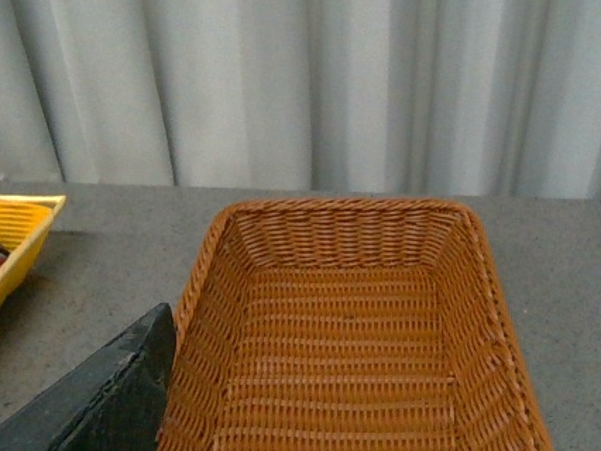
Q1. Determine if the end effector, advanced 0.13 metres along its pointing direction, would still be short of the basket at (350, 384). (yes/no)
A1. yes

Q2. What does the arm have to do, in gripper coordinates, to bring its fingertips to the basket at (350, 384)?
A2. left: 0.008 metres / down: 0.267 metres / forward: 0.217 metres

